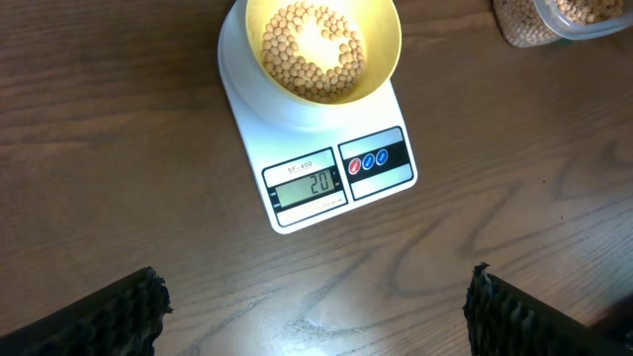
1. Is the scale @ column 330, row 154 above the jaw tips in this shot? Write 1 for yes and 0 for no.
1
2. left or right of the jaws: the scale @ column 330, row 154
right
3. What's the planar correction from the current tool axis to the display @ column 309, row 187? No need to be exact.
left 9 millimetres, down 63 millimetres
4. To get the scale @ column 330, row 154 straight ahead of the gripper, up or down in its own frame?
down
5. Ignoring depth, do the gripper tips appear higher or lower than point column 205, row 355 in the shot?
higher
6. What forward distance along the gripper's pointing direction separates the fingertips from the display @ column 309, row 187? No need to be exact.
187 millimetres
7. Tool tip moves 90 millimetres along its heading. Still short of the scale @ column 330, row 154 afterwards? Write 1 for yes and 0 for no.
1
